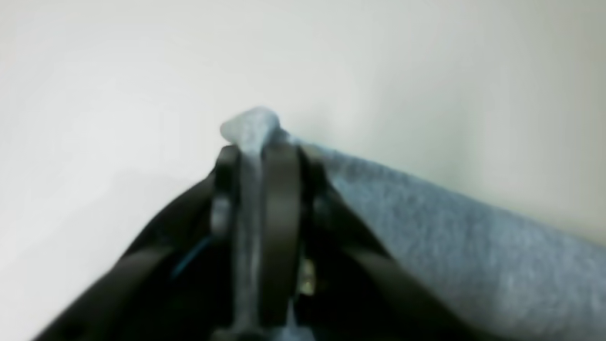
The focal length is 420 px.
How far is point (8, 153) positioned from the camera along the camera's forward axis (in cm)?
16.8

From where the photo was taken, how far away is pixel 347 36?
8.69 inches

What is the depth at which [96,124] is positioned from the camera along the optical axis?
0.181m

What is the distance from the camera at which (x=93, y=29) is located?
188 mm

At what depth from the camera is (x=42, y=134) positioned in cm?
17.4

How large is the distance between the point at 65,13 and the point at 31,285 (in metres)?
0.121

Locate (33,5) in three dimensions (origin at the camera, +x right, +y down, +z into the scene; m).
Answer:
(-0.121, -0.074, 0.182)

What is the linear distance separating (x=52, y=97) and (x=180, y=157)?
6.1 centimetres

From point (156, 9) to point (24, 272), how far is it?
0.431 ft

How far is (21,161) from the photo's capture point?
0.554ft

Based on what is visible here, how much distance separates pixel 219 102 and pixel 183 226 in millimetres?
119

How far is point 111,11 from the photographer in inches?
7.56

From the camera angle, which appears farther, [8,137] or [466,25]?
[466,25]

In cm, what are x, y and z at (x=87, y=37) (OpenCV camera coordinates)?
(-9.8, -6.0, 18.7)

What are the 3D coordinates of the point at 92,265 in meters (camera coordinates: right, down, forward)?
(-0.089, 0.040, 0.169)

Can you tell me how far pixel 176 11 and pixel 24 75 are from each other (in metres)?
0.074

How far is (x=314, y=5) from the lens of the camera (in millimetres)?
219

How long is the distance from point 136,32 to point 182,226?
14.1cm

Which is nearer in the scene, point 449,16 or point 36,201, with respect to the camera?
point 36,201

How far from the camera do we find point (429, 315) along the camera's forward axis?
0.069 meters

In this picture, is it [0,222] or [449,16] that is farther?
[449,16]
